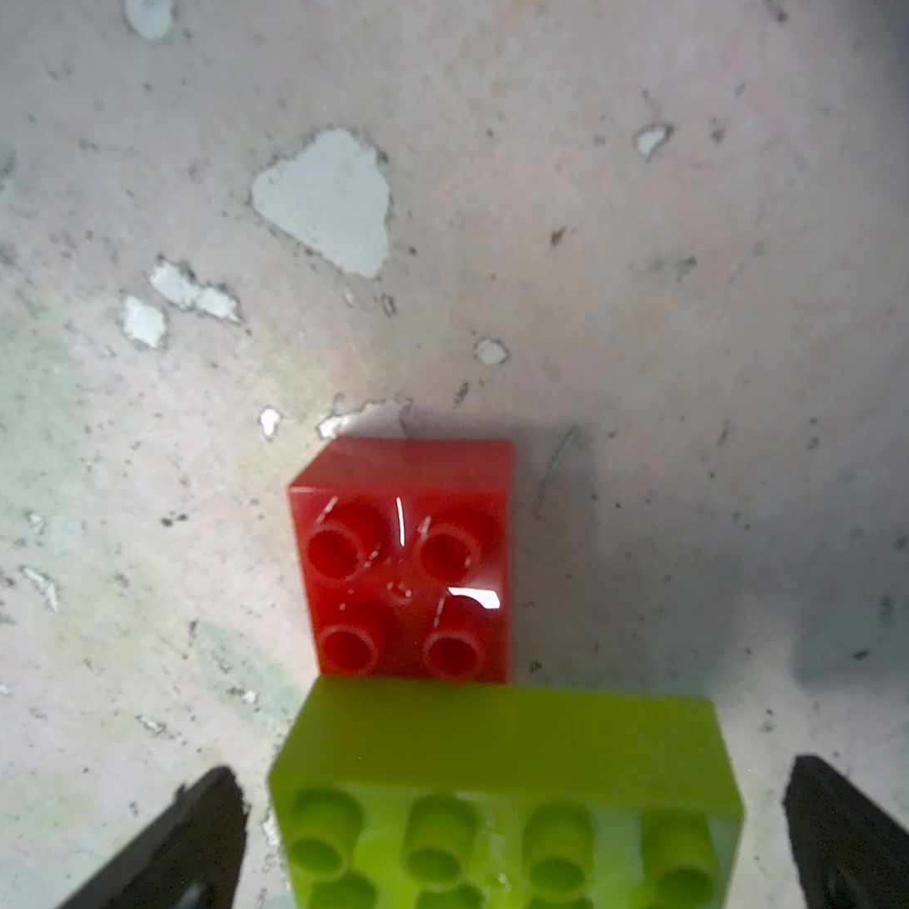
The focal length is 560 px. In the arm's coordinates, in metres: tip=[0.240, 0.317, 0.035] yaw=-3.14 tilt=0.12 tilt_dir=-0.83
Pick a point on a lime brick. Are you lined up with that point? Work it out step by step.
Lime brick: pixel (505, 812)
Going straight down, the gripper lands at: (503, 784)
Offset right in the image ≈ 0.001 m
Offset up in the image ≈ 0.011 m, after correcting for the viewing angle (in raw pixels, the point is below the landing spot)
Image right, in the arm's axes = (cos(yaw), sin(yaw)) = (cos(-3.14), sin(-3.14)) = (-1.000, -0.002)
Image up, in the arm's axes = (-sin(yaw), cos(yaw)) = (0.002, -1.000)
Move = offset right · image right + offset up · image up = 0.001 · (-1.000, -0.002) + 0.011 · (0.002, -1.000) = (-0.001, -0.011) m
Target = tip + move = (0.240, 0.317) + (-0.001, -0.011) = (0.239, 0.306) m
Length of the move = √((-0.001)² + (-0.011)²) = 0.011 m
Lined up (within 0.02 m)? 0.011 < 0.02, so yes
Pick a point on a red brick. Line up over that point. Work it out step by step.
Red brick: pixel (408, 563)
Going straight down, the gripper lands at: (503, 784)
Offset right in the image ≈ -0.015 m
Offset up in the image ≈ 0.038 m
Image right, in the arm's axes = (cos(yaw), sin(yaw)) = (cos(-3.14), sin(-3.14)) = (-1.000, -0.002)
Image up, in the arm's axes = (-sin(yaw), cos(yaw)) = (0.002, -1.000)
Move = offset right · image right + offset up · image up = -0.015 · (-1.000, -0.002) + 0.038 · (0.002, -1.000) = (0.015, -0.038) m
Target = tip + move = (0.240, 0.317) + (0.015, -0.038) = (0.255, 0.279) m
Length of the move = √(0.015² + (-0.038)²) = 0.041 m
Already lined up (within 0.02 m)? 0.041 ≥ 0.02, so no
